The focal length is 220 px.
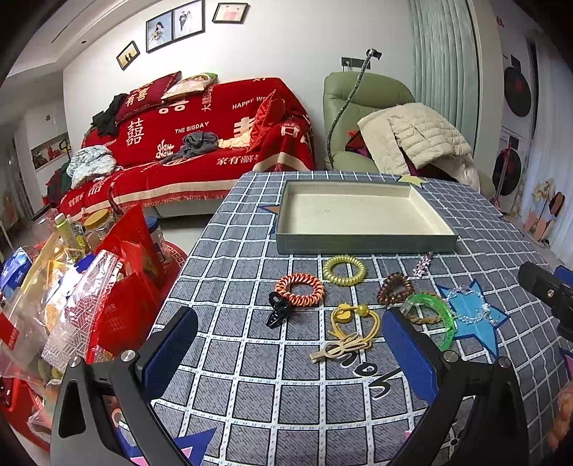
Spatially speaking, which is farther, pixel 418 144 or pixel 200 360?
pixel 418 144

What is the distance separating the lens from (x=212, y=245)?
34.5 centimetres

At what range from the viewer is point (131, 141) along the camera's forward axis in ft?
4.954

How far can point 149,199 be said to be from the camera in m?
1.198

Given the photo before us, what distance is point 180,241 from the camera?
1.305 meters

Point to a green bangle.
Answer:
[435, 315]

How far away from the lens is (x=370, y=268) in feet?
0.941

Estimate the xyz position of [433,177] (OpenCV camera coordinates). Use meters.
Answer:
(0.603, -0.284, 0.754)

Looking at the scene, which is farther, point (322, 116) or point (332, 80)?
point (322, 116)

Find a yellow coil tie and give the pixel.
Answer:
(344, 270)

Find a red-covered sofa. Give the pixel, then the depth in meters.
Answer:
[200,143], 1.304 meters

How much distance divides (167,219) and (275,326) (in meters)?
1.624

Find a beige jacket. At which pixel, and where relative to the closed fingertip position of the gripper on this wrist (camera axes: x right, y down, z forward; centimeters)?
[411, 139], offset (48.4, -45.1, 57.5)

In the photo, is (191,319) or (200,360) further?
(200,360)

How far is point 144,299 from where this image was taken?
316 millimetres

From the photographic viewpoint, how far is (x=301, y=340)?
0.686ft

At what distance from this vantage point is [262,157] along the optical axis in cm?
101.9

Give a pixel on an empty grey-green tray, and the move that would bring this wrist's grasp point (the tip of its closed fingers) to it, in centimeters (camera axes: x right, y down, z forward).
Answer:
(365, 245), offset (10.8, -3.4, 17.0)

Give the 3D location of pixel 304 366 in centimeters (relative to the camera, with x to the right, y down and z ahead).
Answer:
(1.4, 11.3, 18.5)

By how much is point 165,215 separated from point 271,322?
1.420 metres

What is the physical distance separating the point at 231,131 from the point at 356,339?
1.665 m

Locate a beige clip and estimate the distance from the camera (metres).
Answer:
(339, 347), 0.193 metres

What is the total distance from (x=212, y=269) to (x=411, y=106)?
1163 millimetres
